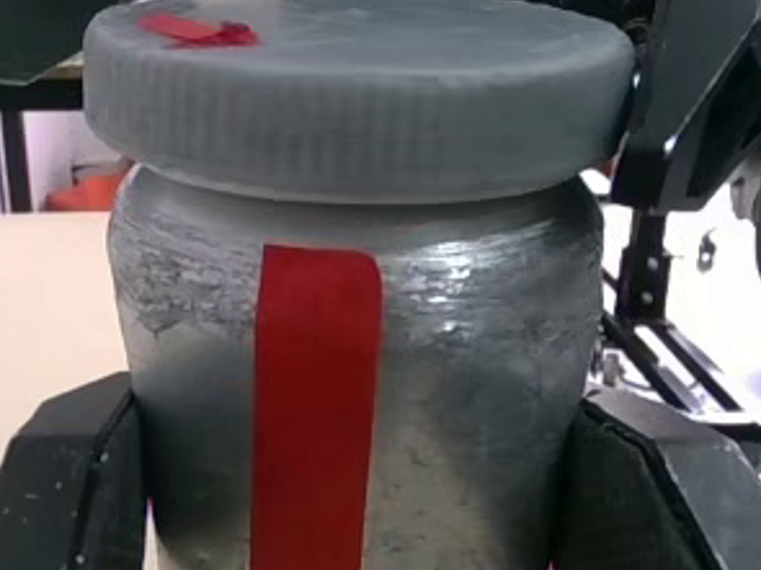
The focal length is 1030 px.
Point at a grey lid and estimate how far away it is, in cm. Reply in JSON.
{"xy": [372, 96], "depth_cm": 6.9}
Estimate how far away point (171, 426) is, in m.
0.086
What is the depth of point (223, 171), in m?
0.074
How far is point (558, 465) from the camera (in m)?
0.090
